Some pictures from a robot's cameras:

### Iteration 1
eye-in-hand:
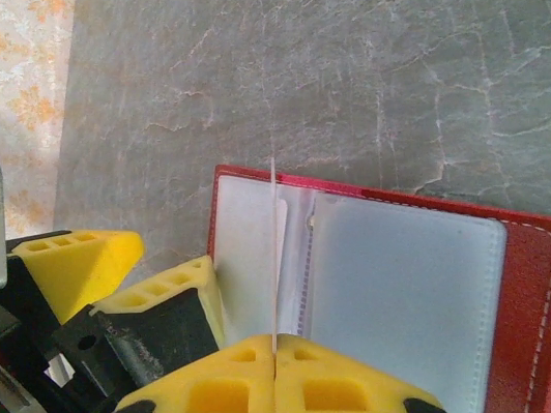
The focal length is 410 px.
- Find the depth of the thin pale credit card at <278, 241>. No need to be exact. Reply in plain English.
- That's 0.17 m.
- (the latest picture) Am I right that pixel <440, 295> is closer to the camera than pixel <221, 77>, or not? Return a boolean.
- True

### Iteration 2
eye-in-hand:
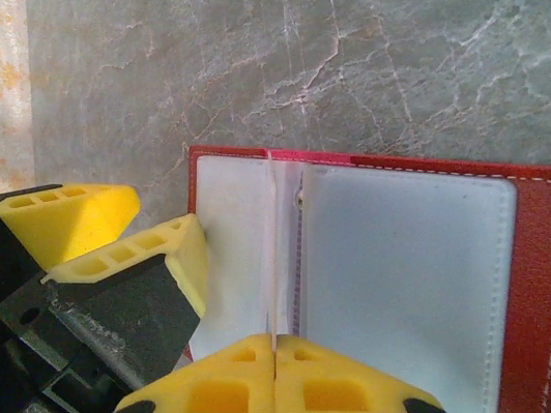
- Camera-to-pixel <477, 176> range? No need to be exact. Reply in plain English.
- 0.09 m from the camera.
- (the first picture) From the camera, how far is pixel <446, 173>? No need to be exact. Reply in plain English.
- Approximately 0.12 m.
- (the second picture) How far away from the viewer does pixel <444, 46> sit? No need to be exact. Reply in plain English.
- Around 0.10 m.
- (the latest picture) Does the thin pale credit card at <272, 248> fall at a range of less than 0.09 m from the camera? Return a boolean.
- False
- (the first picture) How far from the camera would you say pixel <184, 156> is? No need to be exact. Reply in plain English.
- The depth is 0.25 m.
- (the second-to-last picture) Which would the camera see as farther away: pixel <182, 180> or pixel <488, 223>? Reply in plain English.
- Pixel <182, 180> is farther.
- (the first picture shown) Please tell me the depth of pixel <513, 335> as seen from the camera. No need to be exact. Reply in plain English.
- I'd say 0.10 m.
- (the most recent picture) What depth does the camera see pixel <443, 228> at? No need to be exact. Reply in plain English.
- 0.09 m, roughly.
